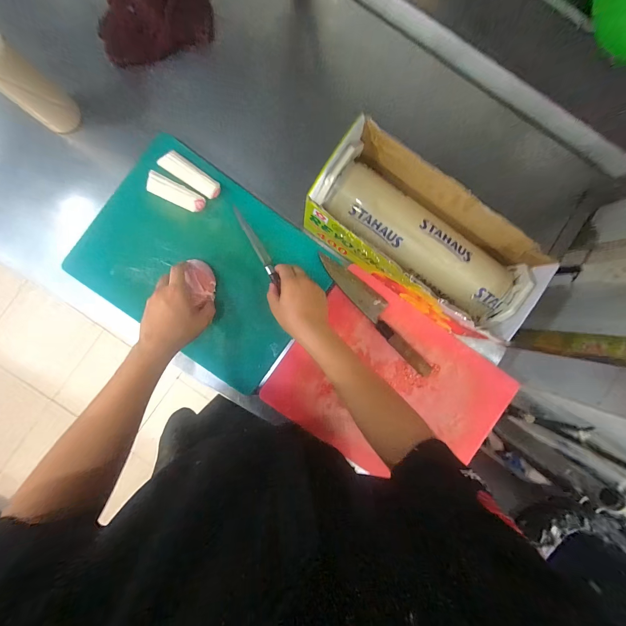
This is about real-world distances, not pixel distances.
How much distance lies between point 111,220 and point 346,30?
67.9 centimetres

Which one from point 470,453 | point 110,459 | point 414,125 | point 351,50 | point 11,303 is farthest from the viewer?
point 11,303

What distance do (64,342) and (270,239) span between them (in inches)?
57.13

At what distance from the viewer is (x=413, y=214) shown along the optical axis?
1.405ft

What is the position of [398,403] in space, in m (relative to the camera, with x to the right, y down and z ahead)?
(0.114, 0.120, 0.380)

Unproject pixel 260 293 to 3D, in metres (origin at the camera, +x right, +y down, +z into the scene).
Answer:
(-0.093, -0.034, 0.507)

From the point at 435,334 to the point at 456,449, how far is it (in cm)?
20.9

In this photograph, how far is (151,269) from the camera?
1.669 feet

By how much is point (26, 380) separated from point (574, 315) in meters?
2.069

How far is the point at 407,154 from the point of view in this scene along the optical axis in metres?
0.415

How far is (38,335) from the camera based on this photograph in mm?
1339

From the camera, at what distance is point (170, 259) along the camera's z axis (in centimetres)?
51.1

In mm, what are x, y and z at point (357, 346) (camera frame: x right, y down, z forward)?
(80, 61, 517)

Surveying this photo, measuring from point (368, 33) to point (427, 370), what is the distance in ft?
2.537

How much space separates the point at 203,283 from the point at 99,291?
7.60 inches

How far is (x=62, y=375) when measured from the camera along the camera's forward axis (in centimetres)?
137.3

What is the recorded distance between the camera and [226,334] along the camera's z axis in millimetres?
507

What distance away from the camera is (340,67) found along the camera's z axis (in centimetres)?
70.7

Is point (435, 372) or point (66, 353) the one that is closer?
point (435, 372)

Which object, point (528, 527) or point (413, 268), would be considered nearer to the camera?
point (413, 268)

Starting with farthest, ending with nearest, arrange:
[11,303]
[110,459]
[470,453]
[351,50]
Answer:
[11,303], [351,50], [470,453], [110,459]

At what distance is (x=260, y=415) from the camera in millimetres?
538

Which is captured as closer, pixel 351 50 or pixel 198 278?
pixel 198 278
